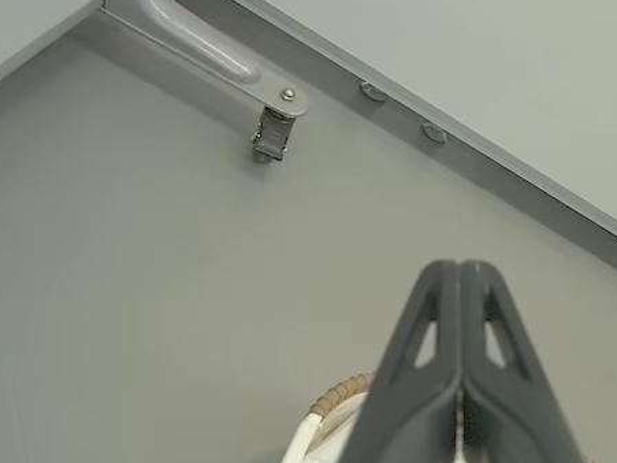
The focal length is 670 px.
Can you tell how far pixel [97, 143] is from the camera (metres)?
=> ~0.727m
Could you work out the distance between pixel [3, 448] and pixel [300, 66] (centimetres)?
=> ~59.7cm
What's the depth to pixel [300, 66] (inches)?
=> ~36.4in
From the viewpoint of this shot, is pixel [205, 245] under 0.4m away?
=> No
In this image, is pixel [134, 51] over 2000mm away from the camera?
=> No
